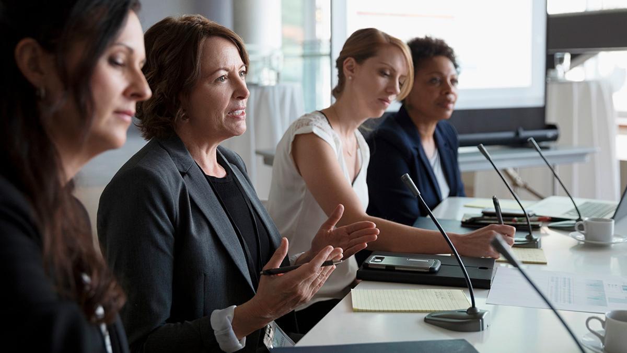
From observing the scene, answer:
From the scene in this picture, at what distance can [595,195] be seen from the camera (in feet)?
15.8

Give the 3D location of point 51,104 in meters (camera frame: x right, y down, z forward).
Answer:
(-0.31, -0.09, 0.78)

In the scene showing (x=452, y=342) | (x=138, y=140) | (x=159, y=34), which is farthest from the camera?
(x=138, y=140)

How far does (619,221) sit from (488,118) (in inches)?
83.5

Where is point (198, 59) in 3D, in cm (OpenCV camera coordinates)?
(-27, -28, 157)

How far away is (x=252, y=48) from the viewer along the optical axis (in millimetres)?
3824

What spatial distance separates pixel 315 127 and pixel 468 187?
438 cm

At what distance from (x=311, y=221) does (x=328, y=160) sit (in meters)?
0.22

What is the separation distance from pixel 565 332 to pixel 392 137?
4.69ft

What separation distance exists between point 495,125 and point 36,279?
3910mm

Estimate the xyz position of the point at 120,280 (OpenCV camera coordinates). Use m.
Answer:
(-0.38, 0.21, 1.31)

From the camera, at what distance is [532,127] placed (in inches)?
173

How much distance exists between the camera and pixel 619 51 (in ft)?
16.7

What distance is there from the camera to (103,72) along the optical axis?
83 centimetres

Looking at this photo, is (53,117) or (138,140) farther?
(138,140)

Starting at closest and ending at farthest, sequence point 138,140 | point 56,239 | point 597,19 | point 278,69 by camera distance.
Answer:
point 56,239, point 138,140, point 278,69, point 597,19

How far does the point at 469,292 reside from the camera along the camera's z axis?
1344mm

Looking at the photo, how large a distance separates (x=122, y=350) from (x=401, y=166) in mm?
1772

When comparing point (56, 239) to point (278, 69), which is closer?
point (56, 239)

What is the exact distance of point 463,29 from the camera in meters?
4.14

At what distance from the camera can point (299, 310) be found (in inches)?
78.5

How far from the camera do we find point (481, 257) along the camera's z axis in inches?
69.2

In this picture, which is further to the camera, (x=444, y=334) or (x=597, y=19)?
(x=597, y=19)
